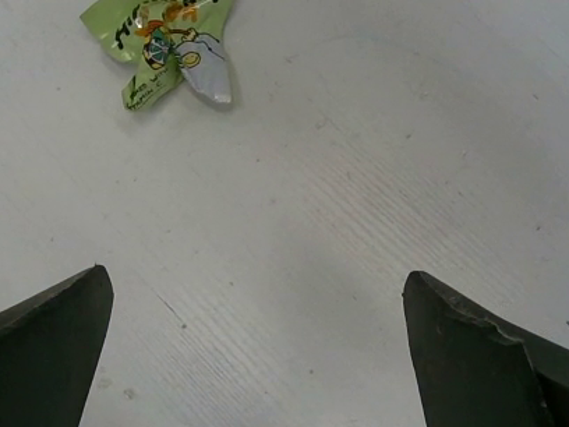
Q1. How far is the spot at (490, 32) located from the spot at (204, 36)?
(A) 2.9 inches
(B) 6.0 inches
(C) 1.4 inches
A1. (B) 6.0 inches

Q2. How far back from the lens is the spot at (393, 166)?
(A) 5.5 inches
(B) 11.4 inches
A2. (B) 11.4 inches

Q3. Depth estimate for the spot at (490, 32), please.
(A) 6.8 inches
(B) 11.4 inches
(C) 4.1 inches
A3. (B) 11.4 inches

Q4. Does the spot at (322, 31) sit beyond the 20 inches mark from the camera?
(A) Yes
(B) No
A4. (B) No

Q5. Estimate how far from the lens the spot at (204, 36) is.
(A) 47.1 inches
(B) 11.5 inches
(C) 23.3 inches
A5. (B) 11.5 inches

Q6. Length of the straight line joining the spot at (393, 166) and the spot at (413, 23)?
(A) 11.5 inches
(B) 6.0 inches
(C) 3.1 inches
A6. (C) 3.1 inches

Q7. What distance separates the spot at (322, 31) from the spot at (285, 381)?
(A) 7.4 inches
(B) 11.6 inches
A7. (A) 7.4 inches

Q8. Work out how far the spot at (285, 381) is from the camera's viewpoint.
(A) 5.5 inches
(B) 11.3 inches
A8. (B) 11.3 inches

